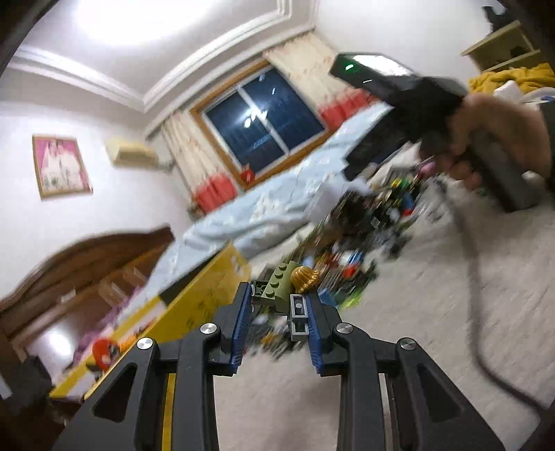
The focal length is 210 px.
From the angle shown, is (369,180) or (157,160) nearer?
(369,180)

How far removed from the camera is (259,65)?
2.435 metres

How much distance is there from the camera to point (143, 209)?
187.6cm

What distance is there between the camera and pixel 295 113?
272.7 centimetres

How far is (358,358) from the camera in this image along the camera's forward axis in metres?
0.060

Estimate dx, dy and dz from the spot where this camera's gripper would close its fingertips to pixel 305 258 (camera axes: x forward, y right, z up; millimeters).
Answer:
(147, 36, 1)

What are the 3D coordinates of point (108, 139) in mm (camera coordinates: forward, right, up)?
(1696, -1941, 1080)

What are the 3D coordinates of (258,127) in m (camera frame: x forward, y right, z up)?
(2.799, -0.276, 1.526)

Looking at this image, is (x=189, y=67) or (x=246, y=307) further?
(x=189, y=67)

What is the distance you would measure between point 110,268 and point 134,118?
7.153 ft

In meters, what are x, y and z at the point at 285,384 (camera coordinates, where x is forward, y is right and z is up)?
(0.133, 0.006, -0.114)

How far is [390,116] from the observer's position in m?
0.132

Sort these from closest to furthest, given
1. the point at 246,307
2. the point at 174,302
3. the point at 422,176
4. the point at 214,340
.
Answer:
the point at 214,340 < the point at 246,307 < the point at 174,302 < the point at 422,176

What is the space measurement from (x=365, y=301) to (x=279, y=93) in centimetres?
327.2

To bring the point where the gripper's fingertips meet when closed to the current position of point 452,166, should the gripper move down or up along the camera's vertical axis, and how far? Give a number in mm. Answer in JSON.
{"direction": "up", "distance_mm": 95}

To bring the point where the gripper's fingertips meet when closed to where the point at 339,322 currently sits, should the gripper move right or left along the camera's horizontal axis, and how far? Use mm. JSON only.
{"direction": "right", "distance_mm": 27}

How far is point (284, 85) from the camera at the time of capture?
2617 millimetres

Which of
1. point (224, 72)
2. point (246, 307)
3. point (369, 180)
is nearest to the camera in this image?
point (246, 307)

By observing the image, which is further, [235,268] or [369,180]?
[369,180]

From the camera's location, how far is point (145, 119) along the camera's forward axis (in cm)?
228.1

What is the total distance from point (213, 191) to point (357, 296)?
8.590 ft

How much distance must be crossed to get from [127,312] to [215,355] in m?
0.890

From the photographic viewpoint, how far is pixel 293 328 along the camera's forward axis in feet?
0.286

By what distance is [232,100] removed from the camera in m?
2.706

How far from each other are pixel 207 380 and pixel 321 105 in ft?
9.969

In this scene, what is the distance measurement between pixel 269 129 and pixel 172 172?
1545mm

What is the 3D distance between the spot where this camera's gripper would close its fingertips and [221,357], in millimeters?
67
